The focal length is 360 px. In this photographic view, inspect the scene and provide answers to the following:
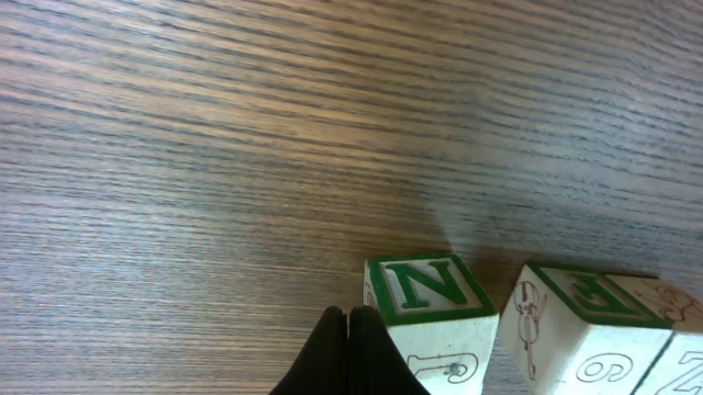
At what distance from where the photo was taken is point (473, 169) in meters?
0.103

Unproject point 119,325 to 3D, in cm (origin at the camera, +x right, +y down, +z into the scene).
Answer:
(-7.2, 3.9, 10.9)

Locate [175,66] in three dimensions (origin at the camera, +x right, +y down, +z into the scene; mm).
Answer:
(-42, -31, 83)

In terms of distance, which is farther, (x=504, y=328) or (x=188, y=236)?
(x=504, y=328)

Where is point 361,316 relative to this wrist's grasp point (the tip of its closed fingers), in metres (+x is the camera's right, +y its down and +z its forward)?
(0.003, -0.006, -0.011)

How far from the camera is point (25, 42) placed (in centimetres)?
7.8

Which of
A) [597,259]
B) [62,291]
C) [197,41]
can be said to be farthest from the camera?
[597,259]

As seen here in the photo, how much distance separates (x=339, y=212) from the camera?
10.3cm

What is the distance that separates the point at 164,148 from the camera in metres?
0.090

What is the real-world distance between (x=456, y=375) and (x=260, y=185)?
0.075 m

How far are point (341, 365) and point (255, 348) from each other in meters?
0.059

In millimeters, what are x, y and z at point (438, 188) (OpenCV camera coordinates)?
(25, -3, 104)

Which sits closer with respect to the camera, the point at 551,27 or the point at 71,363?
the point at 551,27

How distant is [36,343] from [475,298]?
13.2 cm

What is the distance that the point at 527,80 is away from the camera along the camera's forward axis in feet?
0.311

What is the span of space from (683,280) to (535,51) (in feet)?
0.362

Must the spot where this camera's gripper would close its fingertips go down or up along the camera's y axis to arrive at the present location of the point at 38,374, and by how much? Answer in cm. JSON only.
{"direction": "down", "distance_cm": 2.2}

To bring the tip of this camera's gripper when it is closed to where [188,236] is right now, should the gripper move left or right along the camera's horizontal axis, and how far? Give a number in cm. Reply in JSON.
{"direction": "left", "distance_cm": 4.5}

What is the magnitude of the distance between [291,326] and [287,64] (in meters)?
0.081

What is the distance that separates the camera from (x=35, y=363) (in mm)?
111

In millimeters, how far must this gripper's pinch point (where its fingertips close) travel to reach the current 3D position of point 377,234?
27

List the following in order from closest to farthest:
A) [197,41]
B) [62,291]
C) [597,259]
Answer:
[197,41]
[62,291]
[597,259]

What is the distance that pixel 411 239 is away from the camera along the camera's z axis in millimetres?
110

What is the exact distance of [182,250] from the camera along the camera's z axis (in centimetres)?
10.2

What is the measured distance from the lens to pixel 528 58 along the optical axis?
9.3 cm

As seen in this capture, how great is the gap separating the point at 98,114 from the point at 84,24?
0.020 m
